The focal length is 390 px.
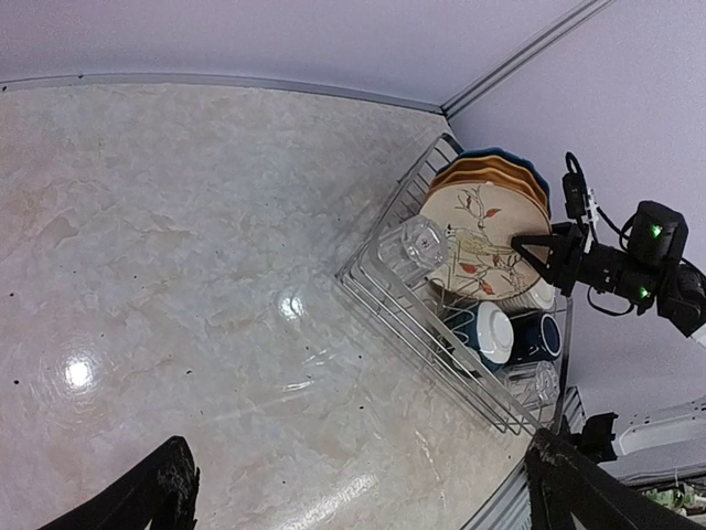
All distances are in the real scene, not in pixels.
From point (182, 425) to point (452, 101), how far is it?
0.872 m

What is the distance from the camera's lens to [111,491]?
6.2 centimetres

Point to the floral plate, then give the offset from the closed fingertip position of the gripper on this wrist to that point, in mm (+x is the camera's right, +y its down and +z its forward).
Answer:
[480, 236], offset (174, -91, 429)

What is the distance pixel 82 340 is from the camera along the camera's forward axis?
11.25 inches

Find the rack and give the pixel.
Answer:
[419,332]

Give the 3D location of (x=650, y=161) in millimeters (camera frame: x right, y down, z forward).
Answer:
(580, -204, 592)

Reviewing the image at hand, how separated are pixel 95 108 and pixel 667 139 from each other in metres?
0.929

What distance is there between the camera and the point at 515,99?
77.9 centimetres

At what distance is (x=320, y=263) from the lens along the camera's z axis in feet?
1.570

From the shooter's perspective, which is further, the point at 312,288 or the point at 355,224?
the point at 355,224

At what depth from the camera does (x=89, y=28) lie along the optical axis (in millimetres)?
317

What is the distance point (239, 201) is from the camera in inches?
17.33

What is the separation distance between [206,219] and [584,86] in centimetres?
76.2

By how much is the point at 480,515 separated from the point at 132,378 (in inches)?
20.03

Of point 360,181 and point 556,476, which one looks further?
point 360,181

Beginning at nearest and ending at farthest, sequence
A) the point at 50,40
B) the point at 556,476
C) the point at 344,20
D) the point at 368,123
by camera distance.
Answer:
the point at 556,476 < the point at 50,40 < the point at 344,20 < the point at 368,123

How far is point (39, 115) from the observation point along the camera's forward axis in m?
0.312

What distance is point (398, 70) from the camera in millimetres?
678

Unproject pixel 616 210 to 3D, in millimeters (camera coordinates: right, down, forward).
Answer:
(532, -113, 664)
